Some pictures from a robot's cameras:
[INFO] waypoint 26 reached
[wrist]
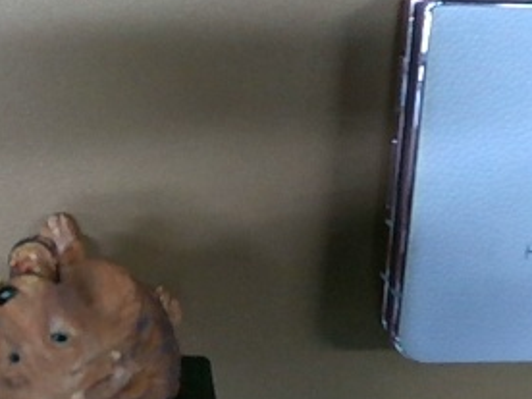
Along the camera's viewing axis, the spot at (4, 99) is 16.6 centimetres out.
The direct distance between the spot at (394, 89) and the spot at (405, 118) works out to 0.9 centimetres.
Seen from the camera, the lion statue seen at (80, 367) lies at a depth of 12.5 centimetres.
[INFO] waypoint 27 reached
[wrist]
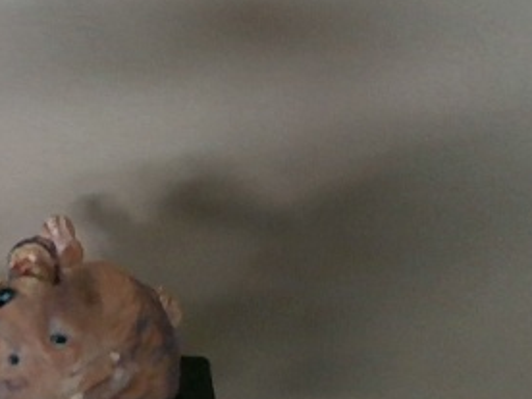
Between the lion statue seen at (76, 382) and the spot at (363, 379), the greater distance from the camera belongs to the spot at (363, 379).
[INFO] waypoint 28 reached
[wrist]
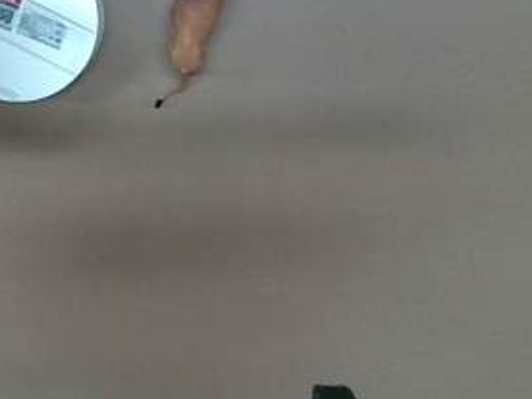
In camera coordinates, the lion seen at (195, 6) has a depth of 47.5 centimetres.
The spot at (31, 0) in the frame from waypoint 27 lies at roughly 17.7 centimetres from the camera.
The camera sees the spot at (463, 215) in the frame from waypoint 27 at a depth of 20.2 centimetres.
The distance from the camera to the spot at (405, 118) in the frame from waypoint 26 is 17.8 centimetres.
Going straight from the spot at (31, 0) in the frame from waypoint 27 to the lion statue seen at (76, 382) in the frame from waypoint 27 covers 10.1 centimetres.
